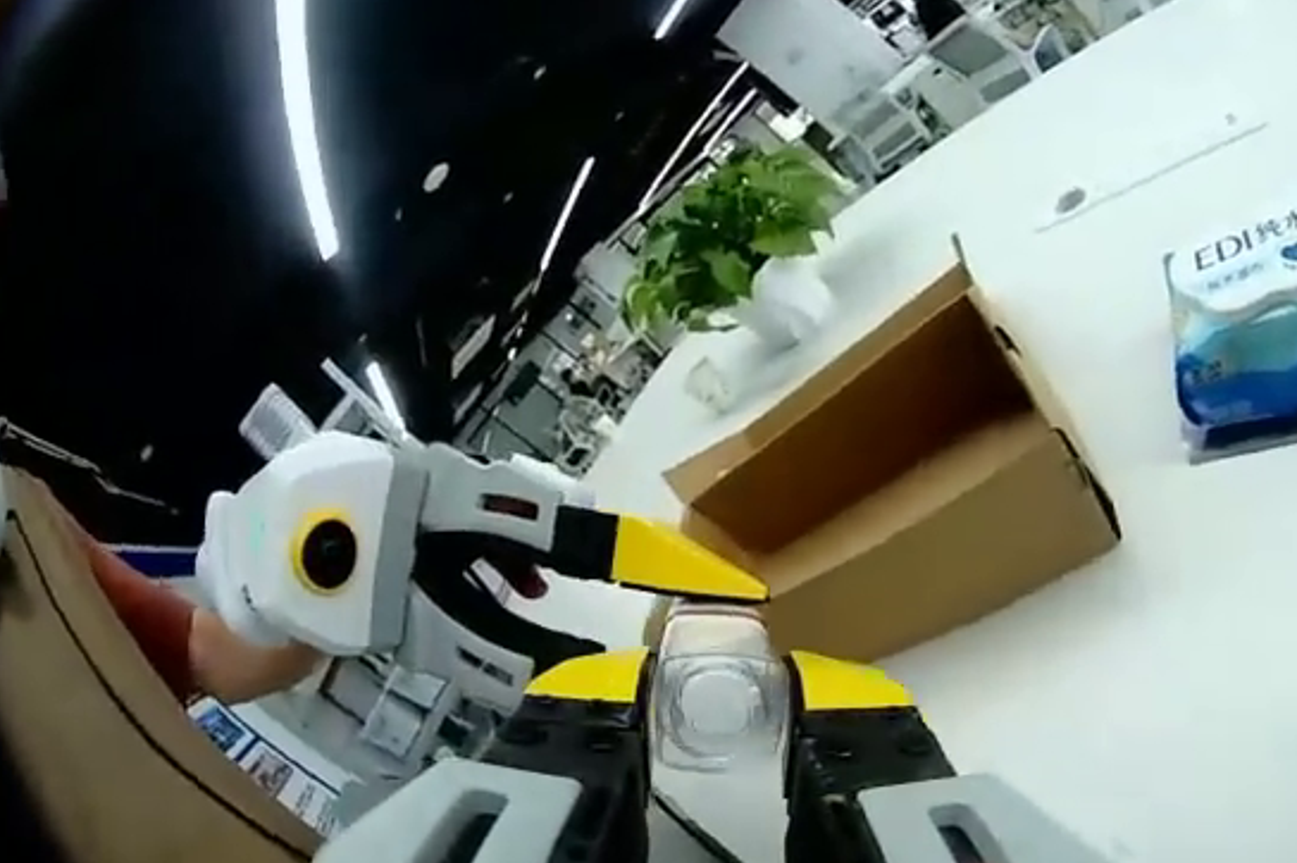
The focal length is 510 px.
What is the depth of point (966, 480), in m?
0.302
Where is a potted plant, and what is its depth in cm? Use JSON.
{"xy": [728, 253], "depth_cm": 64.4}
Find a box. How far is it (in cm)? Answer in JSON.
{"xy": [919, 487], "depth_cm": 33.8}
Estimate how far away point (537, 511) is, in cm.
15.6
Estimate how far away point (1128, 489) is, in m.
0.193
